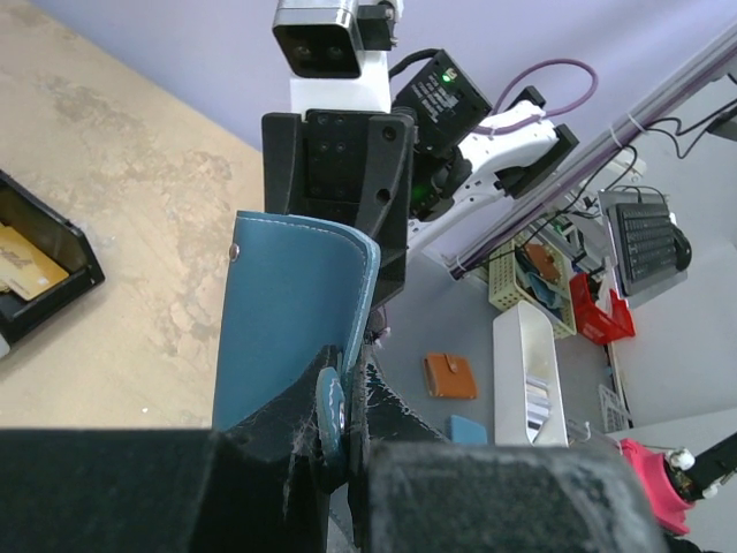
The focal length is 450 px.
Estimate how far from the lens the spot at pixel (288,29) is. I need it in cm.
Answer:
22.5 cm
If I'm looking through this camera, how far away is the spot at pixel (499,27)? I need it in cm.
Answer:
68.7 cm
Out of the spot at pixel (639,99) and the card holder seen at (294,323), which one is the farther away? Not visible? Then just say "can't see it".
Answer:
The spot at pixel (639,99)
